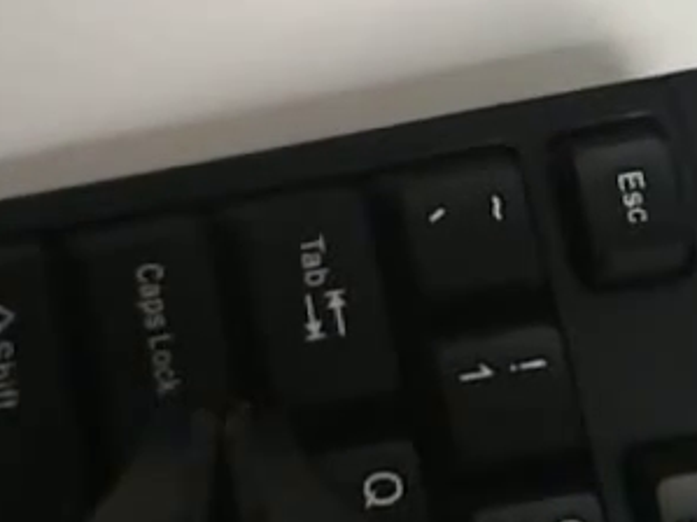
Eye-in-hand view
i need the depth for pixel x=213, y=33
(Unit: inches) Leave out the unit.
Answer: 6.1
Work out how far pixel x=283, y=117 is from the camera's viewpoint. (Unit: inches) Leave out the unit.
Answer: 6.1
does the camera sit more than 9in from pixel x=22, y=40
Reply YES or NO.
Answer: NO
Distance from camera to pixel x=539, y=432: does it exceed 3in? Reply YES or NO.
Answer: YES
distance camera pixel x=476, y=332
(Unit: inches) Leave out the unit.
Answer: 5.3
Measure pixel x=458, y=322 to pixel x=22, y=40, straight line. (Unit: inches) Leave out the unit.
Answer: 2.7
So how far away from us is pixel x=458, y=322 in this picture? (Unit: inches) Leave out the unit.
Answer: 5.3
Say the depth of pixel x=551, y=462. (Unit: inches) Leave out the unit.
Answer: 5.2
